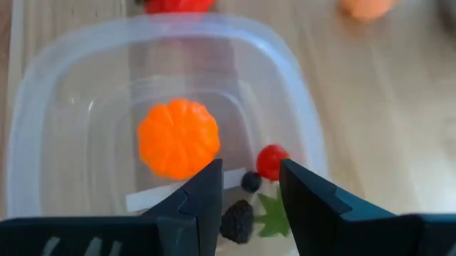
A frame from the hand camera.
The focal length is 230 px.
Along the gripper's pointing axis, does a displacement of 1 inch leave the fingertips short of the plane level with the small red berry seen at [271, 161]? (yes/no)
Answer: Yes.
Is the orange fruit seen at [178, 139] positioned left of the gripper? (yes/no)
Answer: Yes.
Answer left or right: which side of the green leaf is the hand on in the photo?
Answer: Left.
